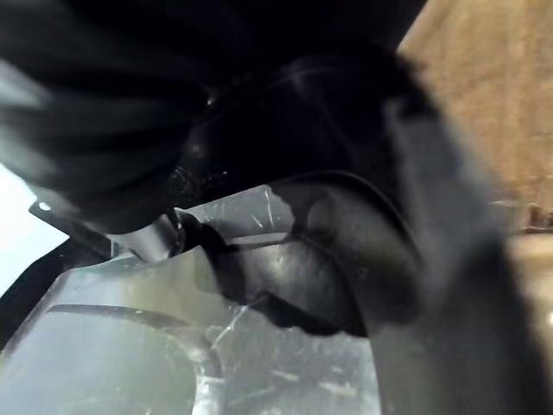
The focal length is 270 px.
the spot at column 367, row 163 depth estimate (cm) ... 9
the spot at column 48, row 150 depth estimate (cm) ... 5
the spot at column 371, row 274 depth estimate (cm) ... 8
